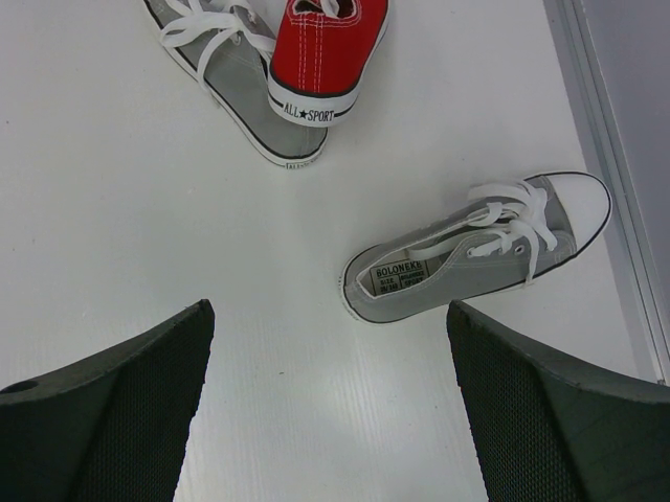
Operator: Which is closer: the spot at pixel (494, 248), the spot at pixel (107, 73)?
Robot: the spot at pixel (494, 248)
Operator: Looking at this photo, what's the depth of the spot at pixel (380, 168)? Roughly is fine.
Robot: 380 mm
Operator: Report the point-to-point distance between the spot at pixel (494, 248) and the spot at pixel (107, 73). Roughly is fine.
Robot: 374 mm
